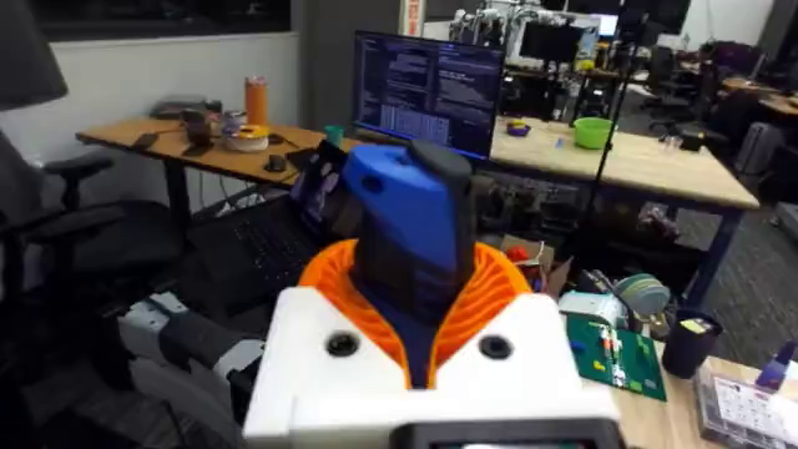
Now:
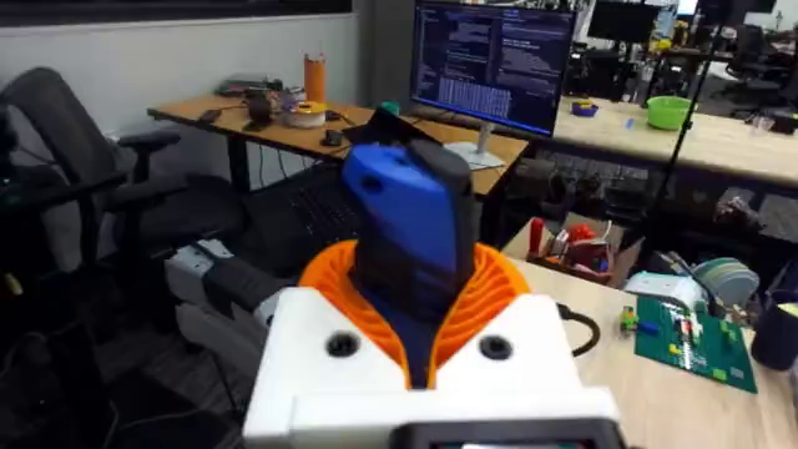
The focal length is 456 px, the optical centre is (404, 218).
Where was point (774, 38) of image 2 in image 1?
[684, 58]
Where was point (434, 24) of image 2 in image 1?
[375, 54]
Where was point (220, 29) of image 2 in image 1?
[154, 49]
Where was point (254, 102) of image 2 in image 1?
[193, 125]
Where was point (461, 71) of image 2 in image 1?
[402, 99]
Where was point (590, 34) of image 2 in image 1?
[522, 53]
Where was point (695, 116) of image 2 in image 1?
[615, 136]
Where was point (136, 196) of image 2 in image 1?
[68, 230]
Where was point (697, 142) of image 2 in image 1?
[618, 161]
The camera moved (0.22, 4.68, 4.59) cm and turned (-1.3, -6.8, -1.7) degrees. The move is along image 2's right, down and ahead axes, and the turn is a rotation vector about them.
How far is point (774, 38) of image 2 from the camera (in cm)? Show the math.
Match in image 1: (684, 58)
Lens distortion: small
Corrected for the turn = (684, 58) rotated by (1.3, 6.8, 1.7) degrees = (773, 42)
Parallax in y = 42 - 38 = 4 px, too small to triangulate
Estimated depth ≈ 580.9 cm
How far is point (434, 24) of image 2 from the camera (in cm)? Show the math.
Match in image 1: (375, 54)
Lens distortion: small
Corrected for the turn = (375, 54) rotated by (1.3, 6.8, 1.7) degrees = (434, 42)
Parallax in y = 42 - 24 = 18 px
Pixels from centre = 42 - 218 = -176 px
Depth = (focal length · move down - pixels from centre · move ahead) / parallax = (456 · 4.68 - (-176) · 4.59) / 18 = (2134.08 - (-807.84)) / 18 = 2941.92 / 18 = 163.4 cm
